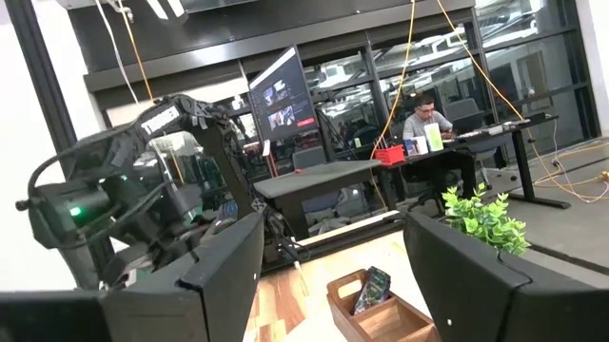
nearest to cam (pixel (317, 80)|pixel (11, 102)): pixel (11, 102)
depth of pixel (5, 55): 2.22 m
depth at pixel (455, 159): 2.72 m
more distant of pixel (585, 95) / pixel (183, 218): pixel (585, 95)
